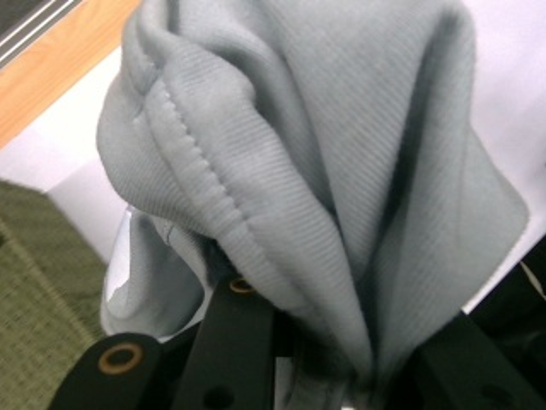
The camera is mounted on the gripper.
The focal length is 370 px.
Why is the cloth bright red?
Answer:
It isn't red; it's grey.
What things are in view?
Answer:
A bunched-up grey cloth, black gripper parts, a white surface, a strip of wood and a greenish-brown woven-looking surface.
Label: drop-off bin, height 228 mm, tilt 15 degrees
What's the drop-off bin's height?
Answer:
The drop-off bin's height is 228 mm.
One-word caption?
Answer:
Fabric
The cloth located at (314, 161) or the point at (531, 117): which one is farther away from the camera?
Answer:
the point at (531, 117)
Kindly provide the distance between the cloth located at (314, 161) and the point at (531, 117).
Answer:
45.8 centimeters
how far apart the point at (480, 219) and the point at (437, 301)
Answer:
1.7 centimeters
